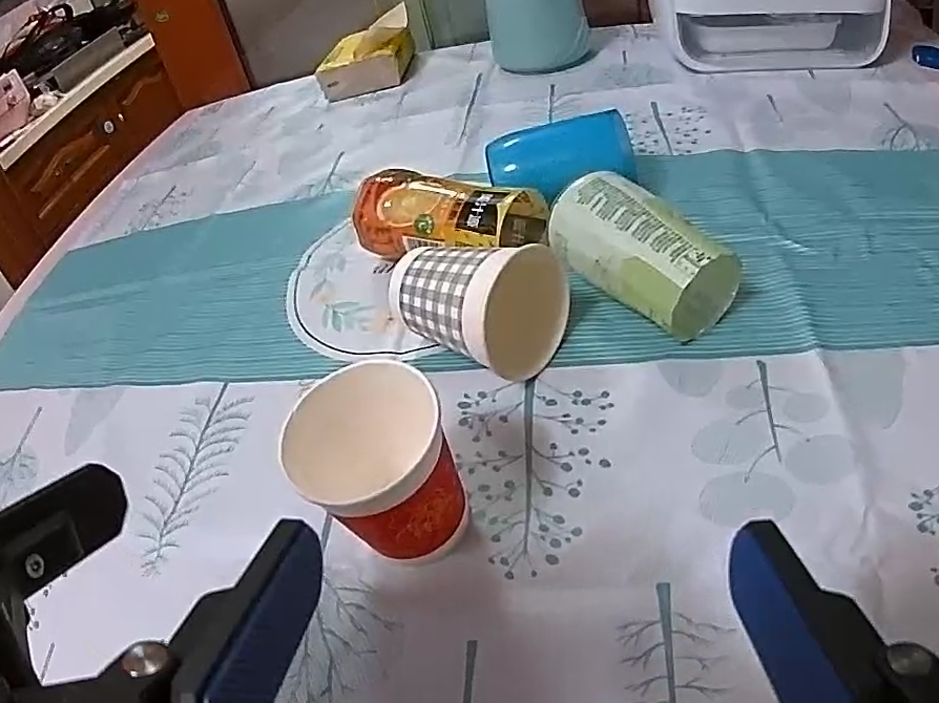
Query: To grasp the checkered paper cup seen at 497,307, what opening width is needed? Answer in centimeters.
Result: 5.9cm
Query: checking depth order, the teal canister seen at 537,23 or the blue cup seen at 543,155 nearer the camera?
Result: The blue cup
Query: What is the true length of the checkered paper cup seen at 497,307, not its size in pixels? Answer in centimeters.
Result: 9.6cm
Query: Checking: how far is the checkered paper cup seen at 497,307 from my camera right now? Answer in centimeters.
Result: 31.7cm
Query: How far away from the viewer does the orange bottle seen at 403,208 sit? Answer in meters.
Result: 0.403m
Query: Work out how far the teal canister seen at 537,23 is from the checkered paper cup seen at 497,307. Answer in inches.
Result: 17.8in
